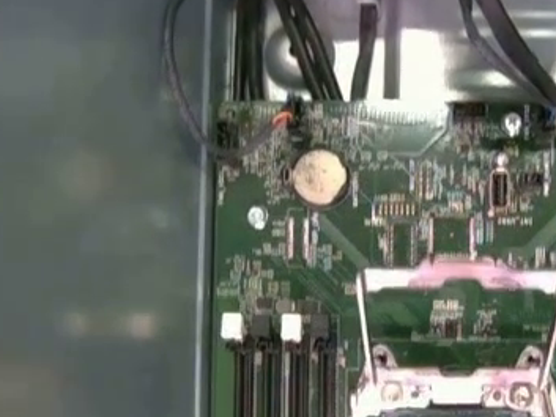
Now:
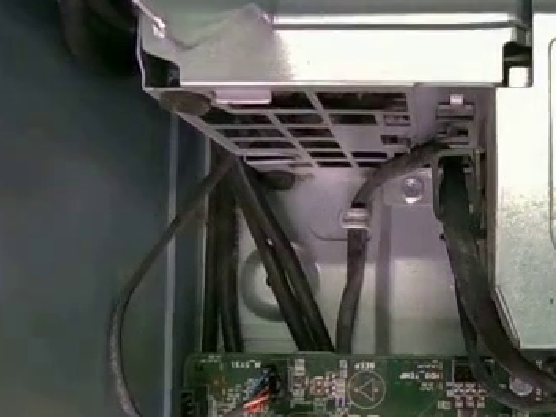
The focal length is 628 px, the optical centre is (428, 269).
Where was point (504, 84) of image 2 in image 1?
out of view
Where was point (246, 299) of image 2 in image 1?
[270, 70]
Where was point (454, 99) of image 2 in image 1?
out of view
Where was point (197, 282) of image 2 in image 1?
[228, 51]
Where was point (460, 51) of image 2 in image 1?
out of view
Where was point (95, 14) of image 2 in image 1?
out of view
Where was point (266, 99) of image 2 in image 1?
out of view
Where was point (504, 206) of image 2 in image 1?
out of view
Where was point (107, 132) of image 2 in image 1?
out of view
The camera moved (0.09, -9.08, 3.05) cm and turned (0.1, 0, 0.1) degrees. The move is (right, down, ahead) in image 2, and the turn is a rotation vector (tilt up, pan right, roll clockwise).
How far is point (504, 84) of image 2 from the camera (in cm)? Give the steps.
Same point in image 1: out of view, so can't triangulate
Depth by eye ≈ 12.9 cm
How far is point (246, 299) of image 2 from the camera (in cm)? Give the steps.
Same point in image 1: (270, 70)
Lens distortion: small
Corrected for the turn = (270, 70) rotated by (-0.1, 0, -0.1) degrees = (270, 71)
Disparity in y = 71 - 299 = -228 px
Pixels from centre = 71 - 269 = -198 px
Depth = (focal length * move down - pixels from centre * move ahead) / disparity = (628 * (-9.08) - (-198) * 3.05) / (-228) = (-5702.24 - (-603.9)) / (-228) = -5098.34 / (-228) = 22.4 cm
